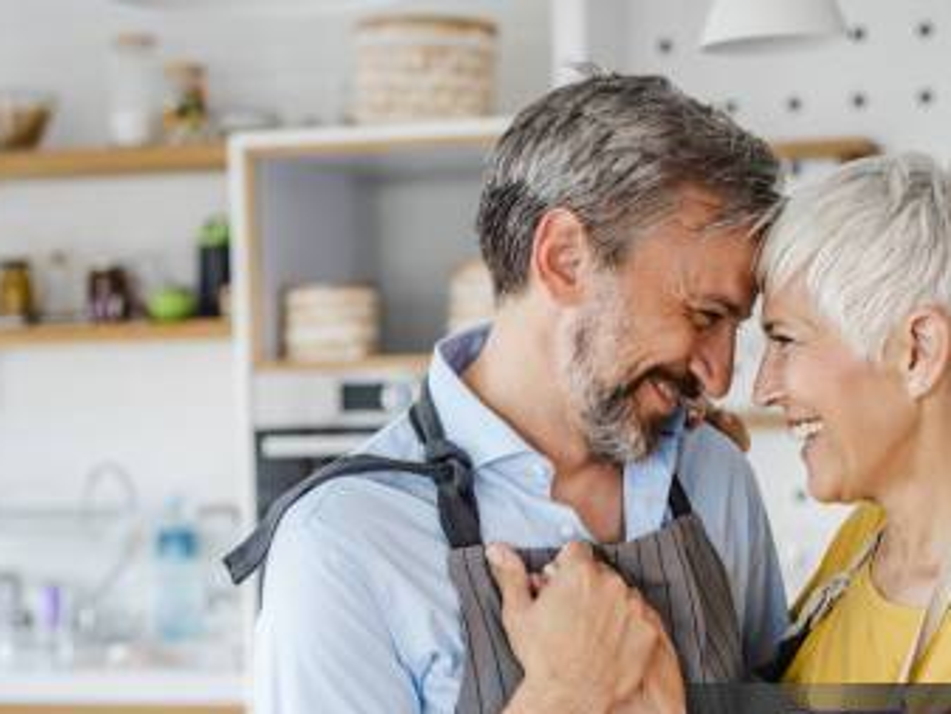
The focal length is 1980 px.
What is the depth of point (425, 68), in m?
4.340
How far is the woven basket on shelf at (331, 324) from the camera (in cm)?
443.4
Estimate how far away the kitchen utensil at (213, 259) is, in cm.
478.5
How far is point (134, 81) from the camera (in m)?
4.797
